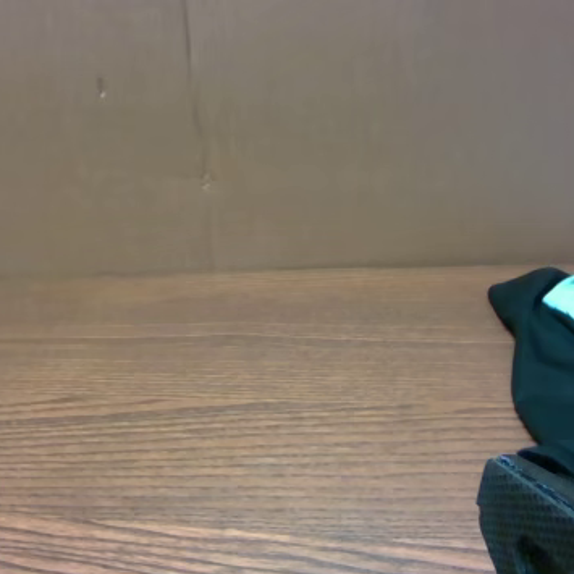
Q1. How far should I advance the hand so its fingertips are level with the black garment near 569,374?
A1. ~10.0 in

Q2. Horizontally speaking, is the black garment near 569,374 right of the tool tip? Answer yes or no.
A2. yes

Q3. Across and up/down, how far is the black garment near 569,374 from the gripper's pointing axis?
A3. 9.8 in right, 5.8 in down

